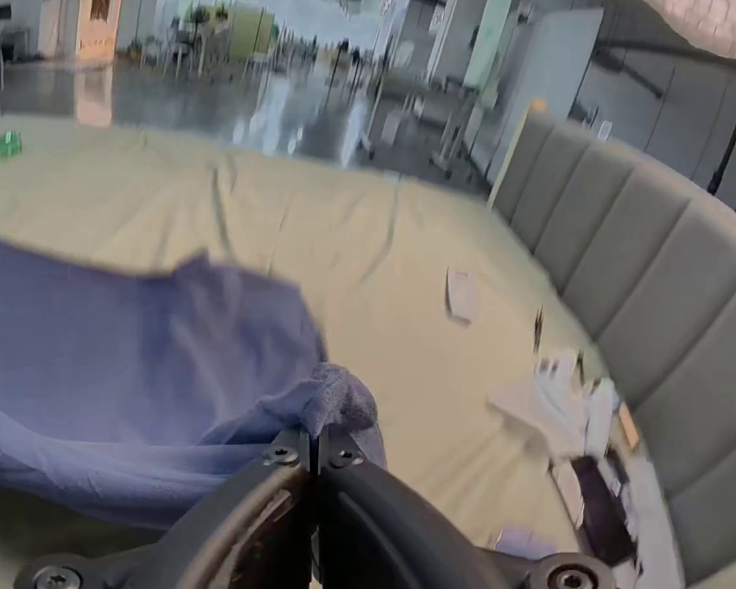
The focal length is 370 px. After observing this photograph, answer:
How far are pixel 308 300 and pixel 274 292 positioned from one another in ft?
0.161

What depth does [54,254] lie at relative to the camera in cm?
38.0

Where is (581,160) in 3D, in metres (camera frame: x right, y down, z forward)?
(0.512, -0.301, 0.748)

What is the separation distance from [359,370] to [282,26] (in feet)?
22.890

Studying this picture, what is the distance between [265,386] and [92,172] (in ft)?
1.979

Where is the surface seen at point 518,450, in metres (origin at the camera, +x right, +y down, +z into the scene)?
(0.177, 0.179, 0.385)

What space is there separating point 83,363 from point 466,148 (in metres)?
3.850

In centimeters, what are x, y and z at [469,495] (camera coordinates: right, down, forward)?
(10.6, 19.8, 32.8)

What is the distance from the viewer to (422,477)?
0.331 m

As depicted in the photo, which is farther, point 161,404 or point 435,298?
point 435,298

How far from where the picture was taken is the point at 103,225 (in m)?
0.463

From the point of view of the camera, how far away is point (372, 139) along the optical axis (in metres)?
3.250

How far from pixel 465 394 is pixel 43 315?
19.86 inches

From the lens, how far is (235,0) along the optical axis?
15.695ft

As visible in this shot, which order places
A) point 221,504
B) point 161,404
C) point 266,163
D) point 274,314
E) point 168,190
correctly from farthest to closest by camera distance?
point 266,163, point 168,190, point 274,314, point 161,404, point 221,504

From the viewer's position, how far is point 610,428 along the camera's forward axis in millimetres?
423

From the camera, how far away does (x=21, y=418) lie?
22.1cm

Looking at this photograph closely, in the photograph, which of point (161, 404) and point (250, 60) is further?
point (250, 60)

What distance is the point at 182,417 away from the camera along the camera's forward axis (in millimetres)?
287

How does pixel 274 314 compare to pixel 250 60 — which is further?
pixel 250 60

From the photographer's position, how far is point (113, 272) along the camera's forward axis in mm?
393

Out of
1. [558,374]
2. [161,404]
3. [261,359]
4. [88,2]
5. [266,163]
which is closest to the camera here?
[161,404]

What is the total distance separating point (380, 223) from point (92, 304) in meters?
0.528
